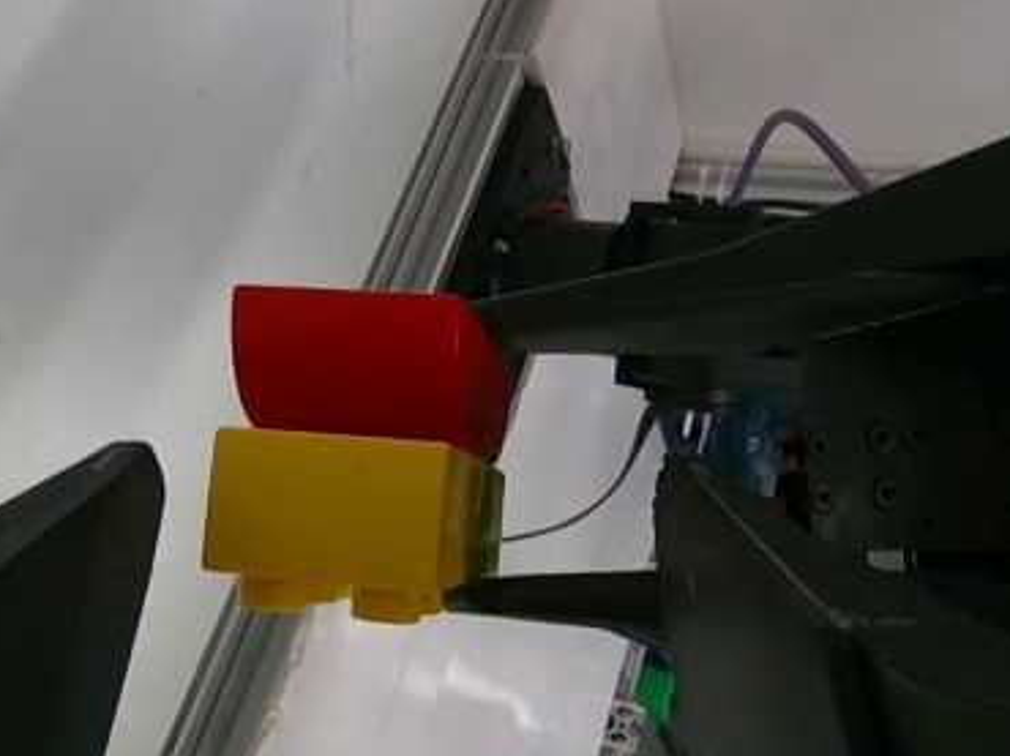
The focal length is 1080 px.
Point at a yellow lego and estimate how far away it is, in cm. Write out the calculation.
Pixel: (318, 519)
Edges: (344, 590), (360, 438)
Size in the image = √((360 − 344)² + (590 − 438)²) = 153 px
Actual size ≈ 1.9 cm
Distance from the camera = focal length × actual size ÷ size in the image = 1080 × 1.9 ÷ 153 = 13.4 cm
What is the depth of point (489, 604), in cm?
15.7
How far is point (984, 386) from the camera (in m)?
0.168
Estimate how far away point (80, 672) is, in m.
0.118
